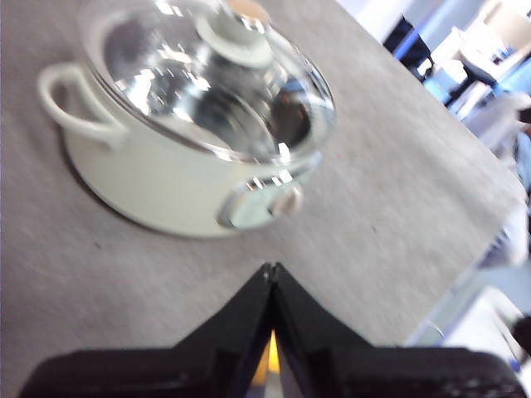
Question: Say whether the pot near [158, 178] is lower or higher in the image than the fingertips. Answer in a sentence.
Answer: In the image, the pot near [158, 178] appears higher than the fingertips.

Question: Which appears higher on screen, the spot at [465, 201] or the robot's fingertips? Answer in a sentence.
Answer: In the 2D image, the spot at [465, 201] appears higher than the robot's fingertips.

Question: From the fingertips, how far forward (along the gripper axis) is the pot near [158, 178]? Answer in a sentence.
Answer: In the gripper's forward direction, the gap from the tips to the pot near [158, 178] measures 0.174 metres.

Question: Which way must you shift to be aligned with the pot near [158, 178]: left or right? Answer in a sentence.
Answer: Relative to the gripper, the pot near [158, 178] is on the left.

